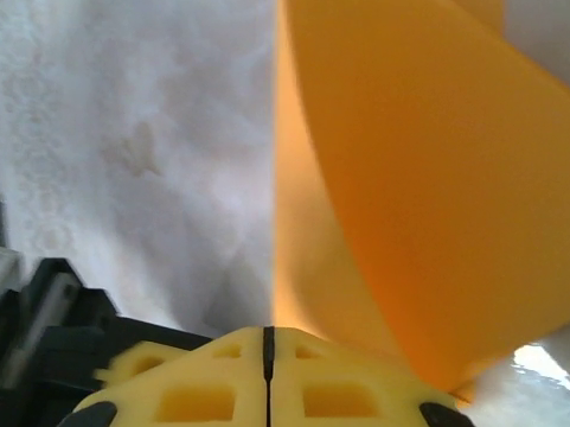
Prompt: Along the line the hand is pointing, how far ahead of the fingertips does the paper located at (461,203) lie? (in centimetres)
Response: 0.9

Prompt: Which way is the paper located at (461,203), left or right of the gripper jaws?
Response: right

